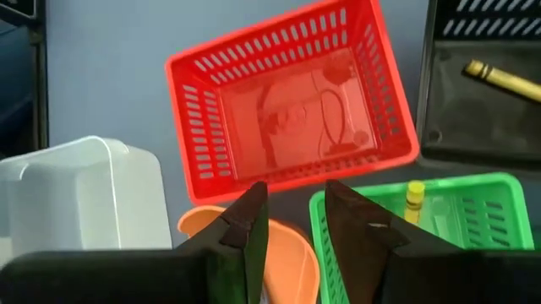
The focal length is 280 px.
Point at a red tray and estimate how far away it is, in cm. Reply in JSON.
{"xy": [292, 111], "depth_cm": 23.2}
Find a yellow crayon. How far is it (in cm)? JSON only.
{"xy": [413, 200], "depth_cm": 15.0}
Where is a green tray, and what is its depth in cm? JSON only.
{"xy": [439, 220], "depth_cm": 20.0}
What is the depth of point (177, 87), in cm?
20.4
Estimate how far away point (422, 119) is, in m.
0.16
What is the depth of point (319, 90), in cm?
22.7
